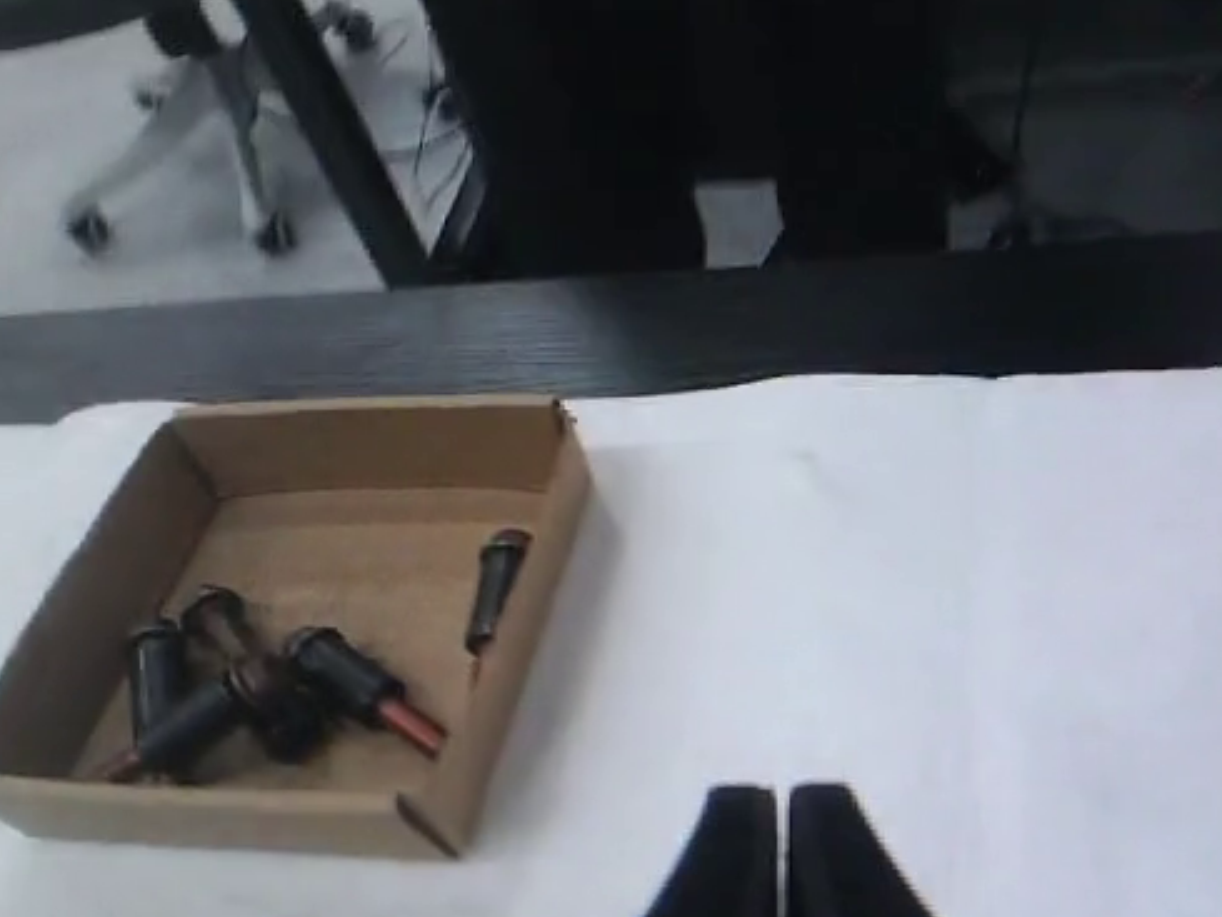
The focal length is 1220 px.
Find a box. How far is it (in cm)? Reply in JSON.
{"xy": [256, 815], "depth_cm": 34.5}
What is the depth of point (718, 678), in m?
0.374
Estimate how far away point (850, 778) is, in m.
0.345
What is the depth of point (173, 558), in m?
0.444
